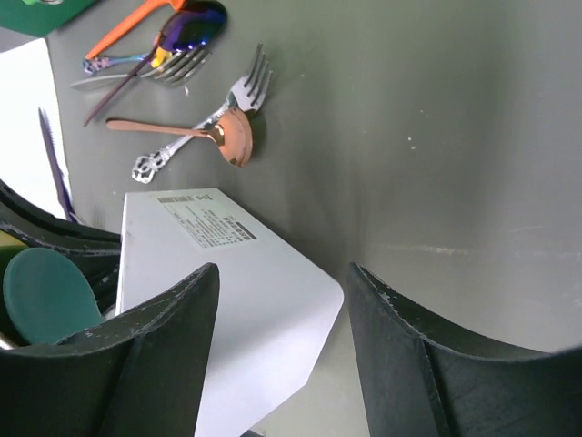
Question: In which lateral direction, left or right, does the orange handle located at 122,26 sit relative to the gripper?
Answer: left

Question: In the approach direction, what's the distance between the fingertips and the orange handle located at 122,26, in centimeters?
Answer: 24.0 centimeters

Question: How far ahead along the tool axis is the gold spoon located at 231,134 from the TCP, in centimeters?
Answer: 11.0 centimeters

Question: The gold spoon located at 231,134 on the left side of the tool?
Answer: yes

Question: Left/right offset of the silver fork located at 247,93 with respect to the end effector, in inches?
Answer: left by 1.0 inches

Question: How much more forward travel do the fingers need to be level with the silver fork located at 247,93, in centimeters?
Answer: 14.1 centimeters

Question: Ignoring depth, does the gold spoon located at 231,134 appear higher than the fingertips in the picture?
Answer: yes

